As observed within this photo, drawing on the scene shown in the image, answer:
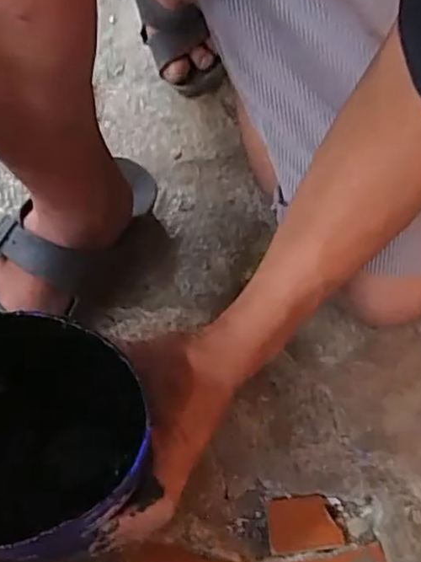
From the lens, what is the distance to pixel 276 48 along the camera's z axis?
0.423 m

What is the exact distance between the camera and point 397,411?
1.660 feet

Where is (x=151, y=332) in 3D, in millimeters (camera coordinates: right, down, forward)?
(-55, 50, 532)

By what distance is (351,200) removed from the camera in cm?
36.4

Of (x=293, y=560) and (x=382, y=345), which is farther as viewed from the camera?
(x=382, y=345)

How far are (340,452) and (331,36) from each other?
0.310 meters

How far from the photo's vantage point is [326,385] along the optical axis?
512 mm

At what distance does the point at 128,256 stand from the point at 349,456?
0.277 m

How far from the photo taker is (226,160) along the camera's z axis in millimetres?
635

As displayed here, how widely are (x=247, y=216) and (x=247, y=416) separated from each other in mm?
209

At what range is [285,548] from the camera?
44.7cm

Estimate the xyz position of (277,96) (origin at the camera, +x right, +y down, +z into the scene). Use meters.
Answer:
(0.045, -0.122, 0.437)

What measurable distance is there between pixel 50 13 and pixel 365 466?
15.54 inches

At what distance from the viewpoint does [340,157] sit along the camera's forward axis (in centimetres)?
36.7

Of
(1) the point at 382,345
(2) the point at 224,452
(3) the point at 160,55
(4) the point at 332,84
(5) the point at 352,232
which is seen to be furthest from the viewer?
(3) the point at 160,55

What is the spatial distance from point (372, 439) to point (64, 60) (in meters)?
0.369

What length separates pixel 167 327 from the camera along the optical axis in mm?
536

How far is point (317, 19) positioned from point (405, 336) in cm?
27.7

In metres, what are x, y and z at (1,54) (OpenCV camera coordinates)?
(-0.093, -0.096, 0.276)

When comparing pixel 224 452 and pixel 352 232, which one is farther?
pixel 224 452

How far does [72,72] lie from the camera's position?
331mm

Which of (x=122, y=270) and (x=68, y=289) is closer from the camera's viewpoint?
(x=68, y=289)

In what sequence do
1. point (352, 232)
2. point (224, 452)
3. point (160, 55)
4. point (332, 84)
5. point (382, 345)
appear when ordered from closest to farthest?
point (352, 232), point (332, 84), point (224, 452), point (382, 345), point (160, 55)
